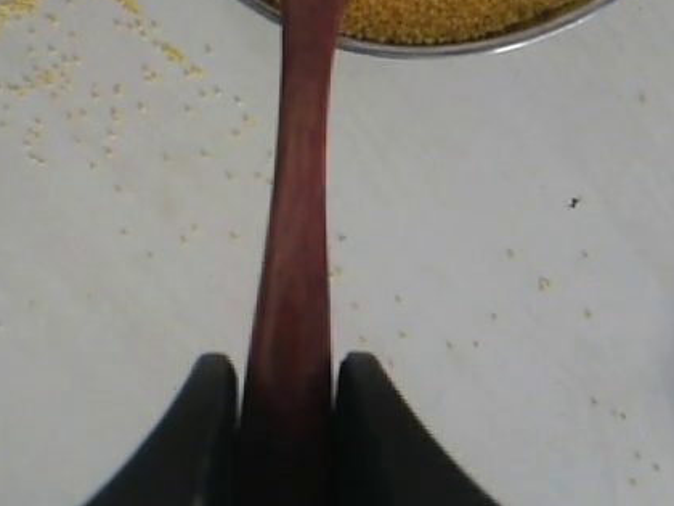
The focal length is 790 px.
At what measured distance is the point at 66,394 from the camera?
266mm

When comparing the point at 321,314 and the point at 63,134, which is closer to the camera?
the point at 321,314

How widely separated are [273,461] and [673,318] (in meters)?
0.198

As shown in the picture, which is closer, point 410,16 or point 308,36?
point 308,36

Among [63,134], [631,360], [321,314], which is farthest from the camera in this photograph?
[631,360]

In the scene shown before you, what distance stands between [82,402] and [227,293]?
6.3 cm

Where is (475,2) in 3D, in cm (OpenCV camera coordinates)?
(3.2, -5.8, 18.2)

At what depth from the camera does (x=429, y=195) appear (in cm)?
24.9

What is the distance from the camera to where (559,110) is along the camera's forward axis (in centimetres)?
24.3

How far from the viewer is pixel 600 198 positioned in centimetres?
25.0

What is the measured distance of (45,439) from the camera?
0.885ft

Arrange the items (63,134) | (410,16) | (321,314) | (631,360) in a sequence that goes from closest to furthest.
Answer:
(321,314) → (410,16) → (63,134) → (631,360)

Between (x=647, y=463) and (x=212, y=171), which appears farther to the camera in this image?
(x=647, y=463)

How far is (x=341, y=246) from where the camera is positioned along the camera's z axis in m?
0.254

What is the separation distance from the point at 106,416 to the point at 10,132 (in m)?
0.100

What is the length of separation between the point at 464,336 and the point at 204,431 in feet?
0.585

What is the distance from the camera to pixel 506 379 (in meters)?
0.265

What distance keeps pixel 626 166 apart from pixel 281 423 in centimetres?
18.3

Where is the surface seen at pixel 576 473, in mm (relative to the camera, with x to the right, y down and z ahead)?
(79, 72, 274)

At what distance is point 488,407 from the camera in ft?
0.878

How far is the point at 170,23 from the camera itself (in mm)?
235

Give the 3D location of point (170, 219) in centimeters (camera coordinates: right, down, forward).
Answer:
(-5.3, -1.1, 25.1)
